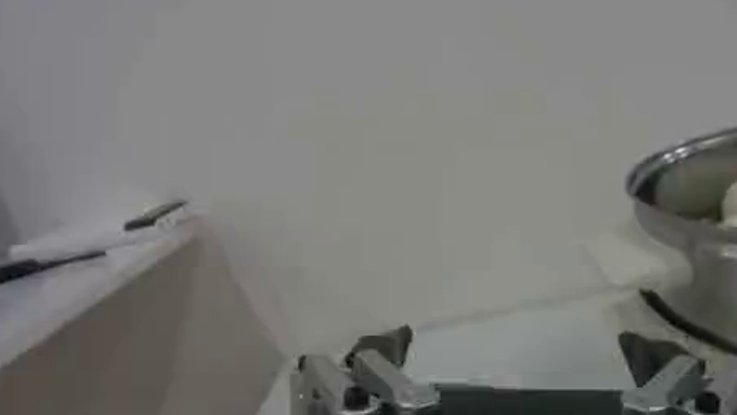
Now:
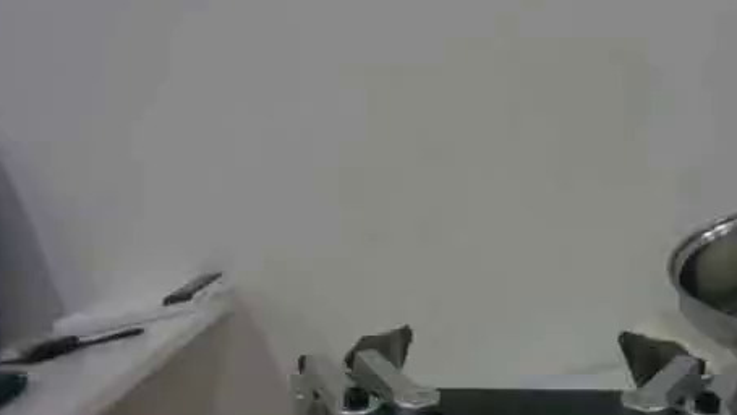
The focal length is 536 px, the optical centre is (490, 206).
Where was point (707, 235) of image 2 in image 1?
[666, 157]
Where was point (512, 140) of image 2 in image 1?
[481, 68]
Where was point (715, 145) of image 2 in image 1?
[681, 78]
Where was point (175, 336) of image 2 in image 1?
[137, 260]
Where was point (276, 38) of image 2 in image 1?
out of view
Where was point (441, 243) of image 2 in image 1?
[409, 173]
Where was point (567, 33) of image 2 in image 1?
out of view
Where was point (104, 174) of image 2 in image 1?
[53, 95]
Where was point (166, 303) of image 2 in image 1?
[127, 229]
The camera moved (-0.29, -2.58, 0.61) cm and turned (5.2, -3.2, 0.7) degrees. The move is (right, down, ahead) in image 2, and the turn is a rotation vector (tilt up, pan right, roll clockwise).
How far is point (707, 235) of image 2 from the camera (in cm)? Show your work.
Same point in image 1: (666, 157)
Lens distortion: small
With the camera's turn undone = (666, 157) rotated by (-5.2, 3.2, -0.7) degrees = (699, 203)
Disparity in y = 203 - 235 = -32 px
Pixels from centre = 203 - 206 = -3 px
Depth = (focal length * move down - pixels from centre * move ahead) / disparity = (536 * (-2.58) - (-3) * 0.61) / (-32) = (-1382.88 - (-1.83)) / (-32) = -1381.05 / (-32) = 43.2 cm
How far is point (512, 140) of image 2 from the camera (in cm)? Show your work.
Same point in image 1: (481, 68)
Lens distortion: small
With the camera's turn undone = (481, 68) rotated by (-5.2, 3.2, -0.7) degrees = (509, 119)
Disparity in y = 119 - 140 = -21 px
Pixels from centre = 119 - 206 = -87 px
Depth = (focal length * move down - pixels from centre * move ahead) / disparity = (536 * (-2.58) - (-87) * 0.61) / (-21) = (-1382.88 - (-53.07)) / (-21) = -1329.81 / (-21) = 63.3 cm
